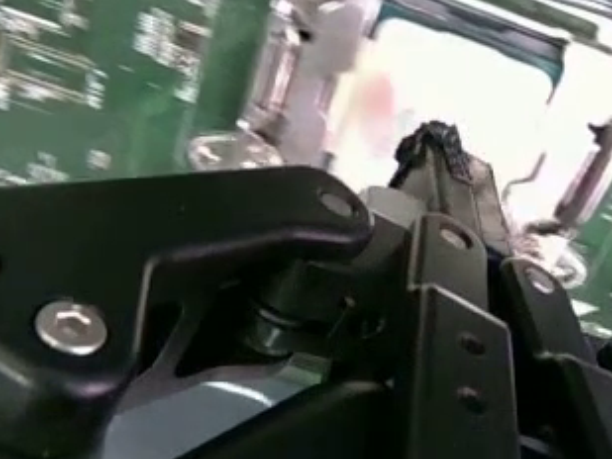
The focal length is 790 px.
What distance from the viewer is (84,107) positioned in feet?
0.63

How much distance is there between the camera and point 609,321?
0.667 ft

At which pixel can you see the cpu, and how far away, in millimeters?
(458,82), 167 millimeters

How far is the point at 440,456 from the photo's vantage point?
0.241ft

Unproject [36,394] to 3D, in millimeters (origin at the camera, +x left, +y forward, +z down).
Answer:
(23, 71, 14)

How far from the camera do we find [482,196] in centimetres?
14.6

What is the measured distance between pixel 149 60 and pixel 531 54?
8.6cm

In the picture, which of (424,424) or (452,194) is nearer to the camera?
(424,424)

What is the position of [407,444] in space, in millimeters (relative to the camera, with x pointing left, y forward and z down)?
(-10, 74, 21)

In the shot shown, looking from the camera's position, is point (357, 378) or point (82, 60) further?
point (82, 60)

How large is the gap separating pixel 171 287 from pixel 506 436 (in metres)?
0.04

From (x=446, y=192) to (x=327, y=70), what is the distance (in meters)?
0.04

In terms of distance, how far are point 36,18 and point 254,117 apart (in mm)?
53

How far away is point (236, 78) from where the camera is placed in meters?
0.18

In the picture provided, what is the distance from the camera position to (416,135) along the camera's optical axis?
16.3 cm

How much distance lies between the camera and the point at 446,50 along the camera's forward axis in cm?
16.4

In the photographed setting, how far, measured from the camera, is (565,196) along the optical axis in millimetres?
180

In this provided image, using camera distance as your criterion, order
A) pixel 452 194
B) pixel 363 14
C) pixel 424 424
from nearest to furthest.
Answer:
pixel 424 424
pixel 452 194
pixel 363 14
